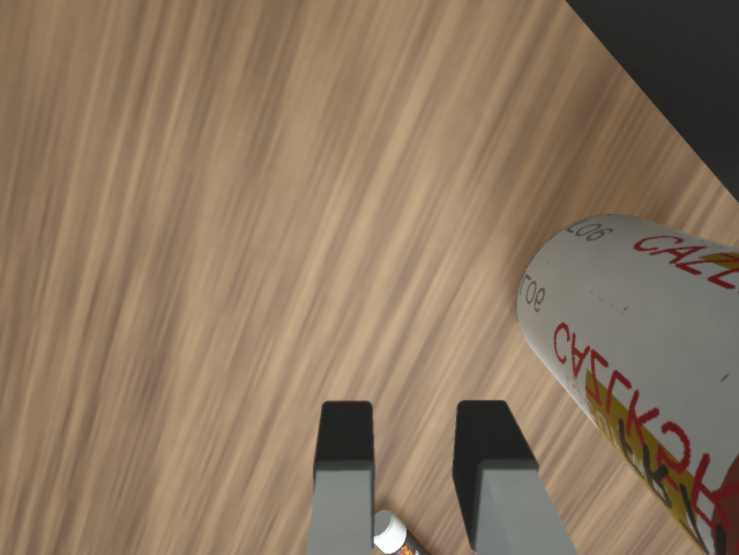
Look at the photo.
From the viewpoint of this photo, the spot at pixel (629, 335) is 11 cm away.
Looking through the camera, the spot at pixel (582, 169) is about 17 cm away.
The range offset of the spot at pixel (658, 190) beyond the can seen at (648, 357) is 7 cm.
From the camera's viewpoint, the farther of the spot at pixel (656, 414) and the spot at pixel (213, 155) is the spot at pixel (213, 155).
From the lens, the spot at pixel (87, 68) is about 15 cm away.
